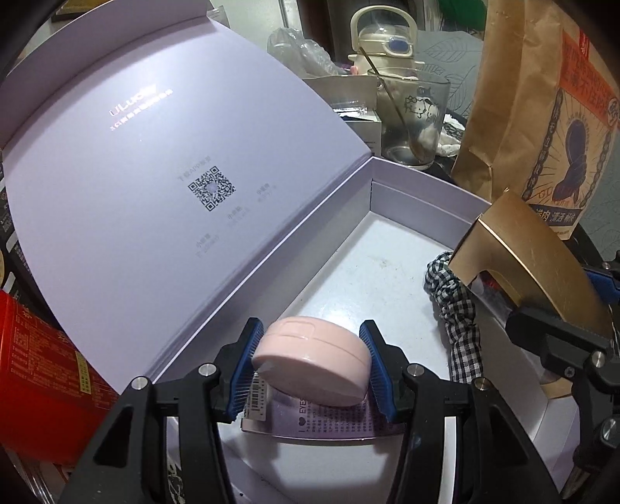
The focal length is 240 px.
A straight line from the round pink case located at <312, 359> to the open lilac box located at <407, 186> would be 142 millimeters long.
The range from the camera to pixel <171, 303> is 96 millimeters.
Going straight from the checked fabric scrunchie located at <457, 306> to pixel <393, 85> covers 195 millimeters.
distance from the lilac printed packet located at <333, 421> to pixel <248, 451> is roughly 58 millimeters
